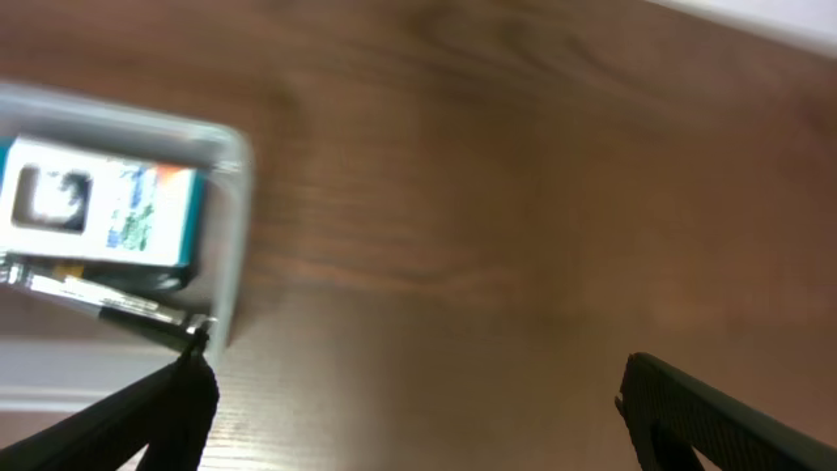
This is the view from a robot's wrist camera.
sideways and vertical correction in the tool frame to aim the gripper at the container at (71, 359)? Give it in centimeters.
You'd move 27.6 centimeters left and 16.0 centimeters down.
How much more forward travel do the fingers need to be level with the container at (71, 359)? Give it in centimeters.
Close to 19.1 centimeters.
